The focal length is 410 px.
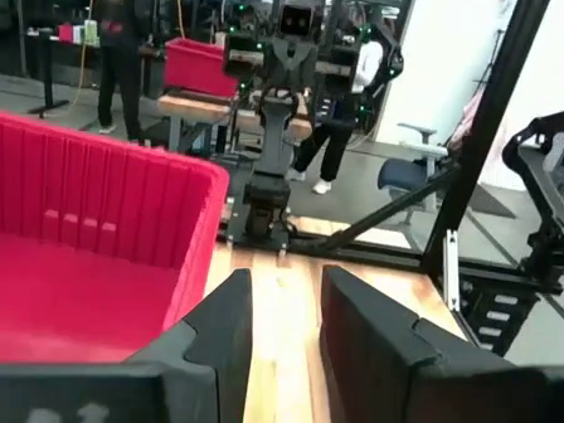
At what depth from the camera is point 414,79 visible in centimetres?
382.5

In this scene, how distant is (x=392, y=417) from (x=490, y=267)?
37.72 inches

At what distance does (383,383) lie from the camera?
0.228 feet

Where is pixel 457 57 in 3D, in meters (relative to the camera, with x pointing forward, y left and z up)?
(3.804, -1.583, 1.397)

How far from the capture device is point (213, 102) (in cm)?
213.4

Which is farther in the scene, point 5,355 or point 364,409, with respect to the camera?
point 5,355

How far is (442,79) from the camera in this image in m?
3.852

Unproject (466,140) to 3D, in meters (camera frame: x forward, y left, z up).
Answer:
(0.766, -0.334, 0.129)

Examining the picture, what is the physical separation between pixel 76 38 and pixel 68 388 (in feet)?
15.385

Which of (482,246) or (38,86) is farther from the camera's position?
(38,86)

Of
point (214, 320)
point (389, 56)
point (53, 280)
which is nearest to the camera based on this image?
point (214, 320)

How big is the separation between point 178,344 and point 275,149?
0.788 metres

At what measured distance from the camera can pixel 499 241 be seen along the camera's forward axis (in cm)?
348.1

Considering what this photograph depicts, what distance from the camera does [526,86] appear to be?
392.8 centimetres

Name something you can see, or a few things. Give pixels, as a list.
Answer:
- person (118, 48)

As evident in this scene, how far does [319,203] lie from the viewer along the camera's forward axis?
10.187 ft

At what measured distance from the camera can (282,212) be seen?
2.703 feet

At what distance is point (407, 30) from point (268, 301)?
144.67 inches
